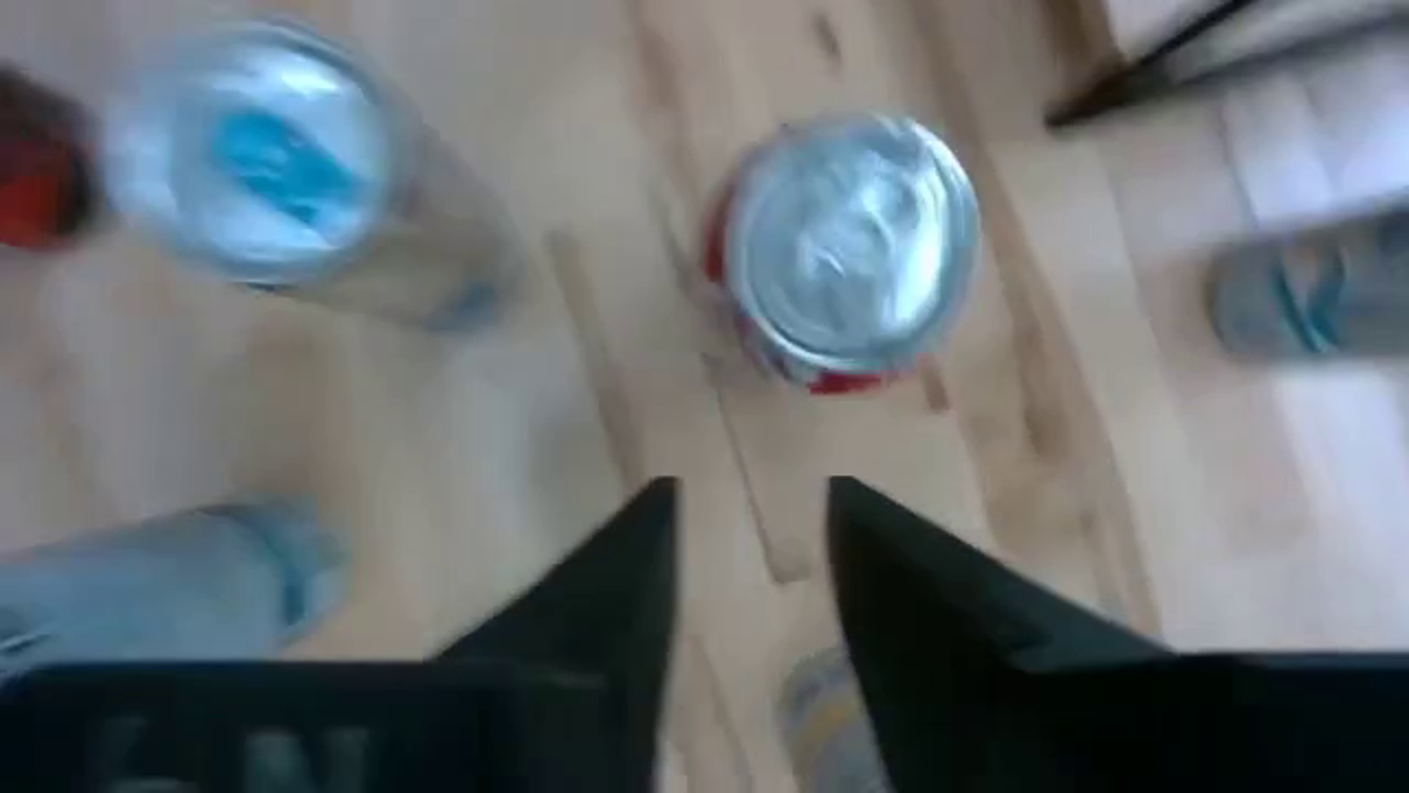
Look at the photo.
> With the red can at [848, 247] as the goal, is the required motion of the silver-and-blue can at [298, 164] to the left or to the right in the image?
Right
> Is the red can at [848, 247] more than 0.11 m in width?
No
